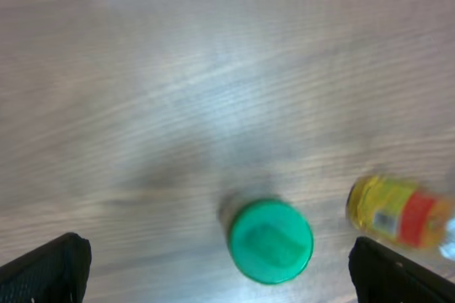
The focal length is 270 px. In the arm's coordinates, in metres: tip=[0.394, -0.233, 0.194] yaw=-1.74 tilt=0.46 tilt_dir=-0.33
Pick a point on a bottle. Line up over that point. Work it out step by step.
Bottle: at (414, 218)
Spot straight below the gripper: (200, 183)
Gap right in the picture ≈ 0.172 m
Gap up in the picture ≈ -0.018 m
Picture right, in the arm's axes = (cos(yaw), sin(yaw)) = (cos(-1.74), sin(-1.74)) = (-0.168, -0.986)
Picture up, in the arm's axes = (-sin(yaw), cos(yaw)) = (0.986, -0.168)
Move = gap right * picture right + gap up * picture up = 0.172 * (-0.168, -0.986) + (-0.018) * (0.986, -0.168) = (-0.047, -0.167) m
Target = tip + move = (0.394, -0.233) + (-0.047, -0.167) = (0.347, -0.400) m
Distance to move = sqrt((-0.047)^2 + (-0.167)^2) = 0.173 m
Lined up before moving (within 0.02 m)? 0.173 >= 0.02, so no
